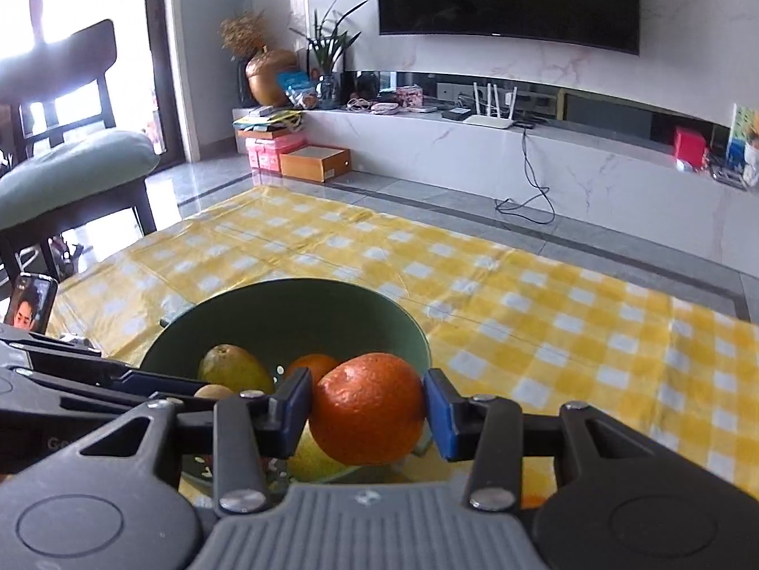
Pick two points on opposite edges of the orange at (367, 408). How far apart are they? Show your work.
Real size ≈ 3.5 cm
Opposite edges: (367, 354), (367, 464)
Apparent size = 464 - 354 = 110 px
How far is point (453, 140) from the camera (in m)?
1.702
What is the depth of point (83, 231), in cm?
177.3
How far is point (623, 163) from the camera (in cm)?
131.8
